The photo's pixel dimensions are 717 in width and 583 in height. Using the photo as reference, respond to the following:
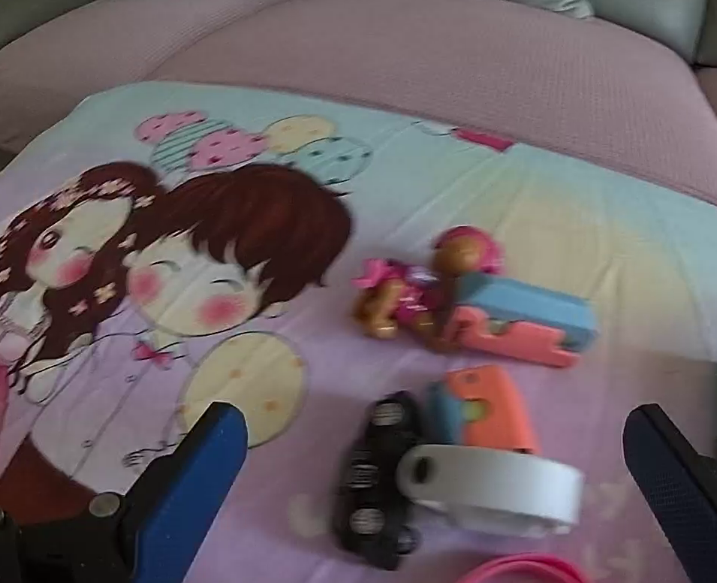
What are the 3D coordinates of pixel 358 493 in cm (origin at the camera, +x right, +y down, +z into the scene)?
(-0.2, 7.5, 16.0)

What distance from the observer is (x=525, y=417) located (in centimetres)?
18.5

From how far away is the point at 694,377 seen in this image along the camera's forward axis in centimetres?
19.9

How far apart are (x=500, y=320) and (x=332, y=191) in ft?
0.50

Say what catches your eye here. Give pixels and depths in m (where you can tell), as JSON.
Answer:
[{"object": "white band", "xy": [494, 481]}, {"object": "black toy car", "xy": [376, 487], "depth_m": 0.159}, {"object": "small doll", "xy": [404, 291], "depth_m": 0.211}, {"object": "orange case", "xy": [492, 415], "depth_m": 0.185}]

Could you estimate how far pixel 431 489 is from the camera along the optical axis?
135 millimetres

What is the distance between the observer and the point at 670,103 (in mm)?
421

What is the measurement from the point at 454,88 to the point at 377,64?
0.10m

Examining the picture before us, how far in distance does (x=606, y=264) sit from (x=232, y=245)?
0.23 meters

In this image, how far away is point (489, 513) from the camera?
14.8 cm

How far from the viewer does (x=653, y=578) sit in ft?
0.46

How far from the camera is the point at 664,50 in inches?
23.26

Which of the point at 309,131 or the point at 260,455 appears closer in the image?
the point at 260,455

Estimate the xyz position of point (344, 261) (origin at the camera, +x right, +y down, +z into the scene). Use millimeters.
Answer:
(-8, -17, 263)

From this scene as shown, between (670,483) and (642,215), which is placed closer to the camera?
(670,483)

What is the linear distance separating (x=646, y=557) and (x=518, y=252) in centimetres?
18.4

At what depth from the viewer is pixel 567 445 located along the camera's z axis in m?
0.19

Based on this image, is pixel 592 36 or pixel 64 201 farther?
pixel 592 36
